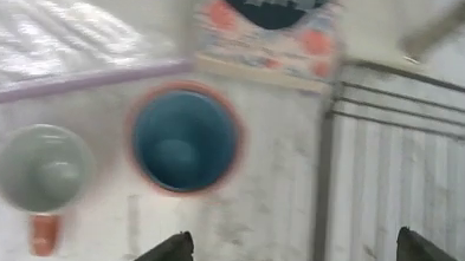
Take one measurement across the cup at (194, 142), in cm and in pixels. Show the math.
Physical span ≈ 7.8 cm
Endpoints: (132, 133), (237, 149)
Apparent span = √((237 − 132)² + (149 − 133)²) = 106 px
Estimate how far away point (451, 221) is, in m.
0.557
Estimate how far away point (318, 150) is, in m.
0.511
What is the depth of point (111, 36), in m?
0.392
